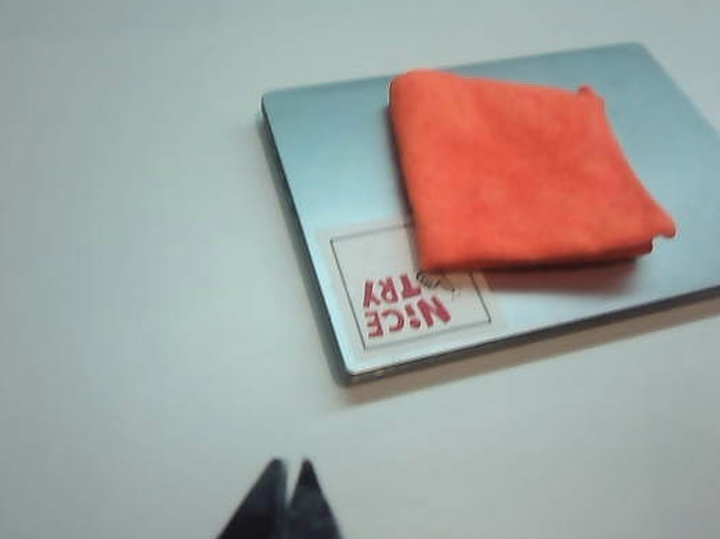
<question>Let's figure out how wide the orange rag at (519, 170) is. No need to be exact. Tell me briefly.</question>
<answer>Best guess: 155 millimetres.</answer>
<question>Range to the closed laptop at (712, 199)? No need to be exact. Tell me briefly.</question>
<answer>Estimated at 430 millimetres.</answer>
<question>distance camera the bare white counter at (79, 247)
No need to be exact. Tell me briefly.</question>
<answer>387 millimetres from the camera.</answer>
